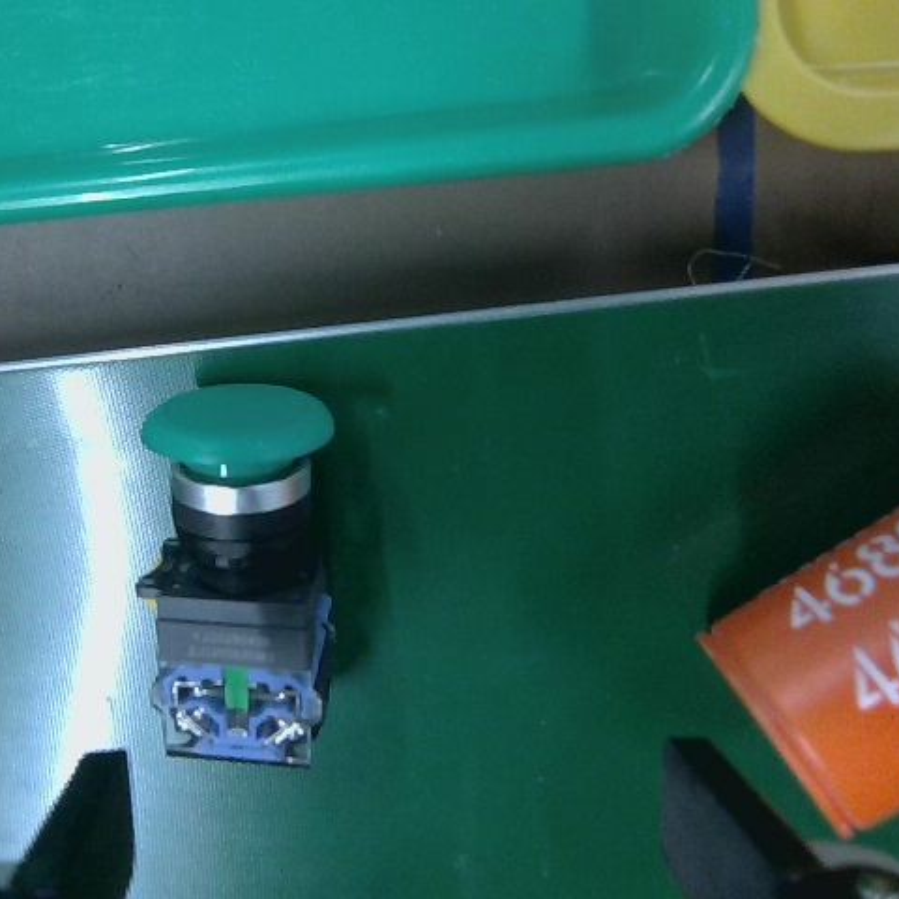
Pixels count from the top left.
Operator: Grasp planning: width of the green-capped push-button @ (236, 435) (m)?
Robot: Maybe 0.038 m.
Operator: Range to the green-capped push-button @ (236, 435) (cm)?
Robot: Roughly 16.7 cm from the viewpoint.
